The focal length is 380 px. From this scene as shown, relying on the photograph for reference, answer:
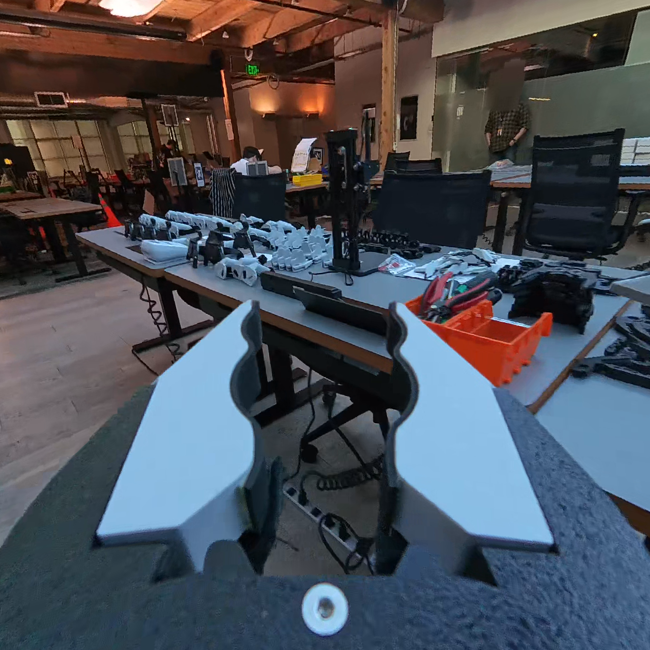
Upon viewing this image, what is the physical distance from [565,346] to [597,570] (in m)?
0.703

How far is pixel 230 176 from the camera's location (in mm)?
4253

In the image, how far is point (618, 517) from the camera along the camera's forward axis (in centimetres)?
6.4

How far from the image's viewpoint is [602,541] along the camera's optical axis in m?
0.060

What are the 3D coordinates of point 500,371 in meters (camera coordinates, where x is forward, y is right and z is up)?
(0.547, 0.250, -0.069)

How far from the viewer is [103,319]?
9.962 feet

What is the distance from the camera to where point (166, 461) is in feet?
0.237

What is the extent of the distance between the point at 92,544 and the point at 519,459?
77 mm

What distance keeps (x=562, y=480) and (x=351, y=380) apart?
76.9 centimetres

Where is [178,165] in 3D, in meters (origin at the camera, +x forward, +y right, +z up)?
(4.619, -1.741, 1.867)

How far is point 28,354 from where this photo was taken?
253.4cm

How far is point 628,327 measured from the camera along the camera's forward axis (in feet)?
2.363

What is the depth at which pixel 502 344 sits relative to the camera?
1.728 feet

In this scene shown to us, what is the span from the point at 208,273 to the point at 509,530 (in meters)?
1.261

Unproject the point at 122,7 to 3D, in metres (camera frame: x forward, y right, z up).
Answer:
(4.281, -2.182, 3.389)

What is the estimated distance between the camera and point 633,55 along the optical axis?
5.173m

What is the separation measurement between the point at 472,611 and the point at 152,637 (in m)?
0.040
